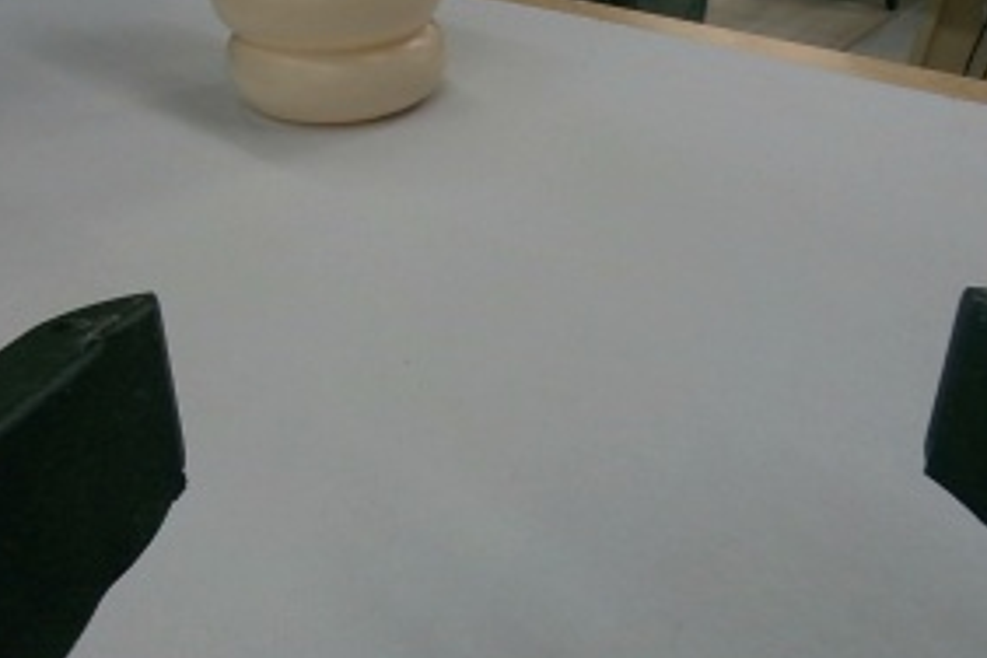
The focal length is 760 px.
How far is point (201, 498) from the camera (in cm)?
17.7
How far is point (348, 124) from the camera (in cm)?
34.2
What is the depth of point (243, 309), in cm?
23.4
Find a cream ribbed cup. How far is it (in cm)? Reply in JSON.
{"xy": [327, 26], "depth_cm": 30.9}
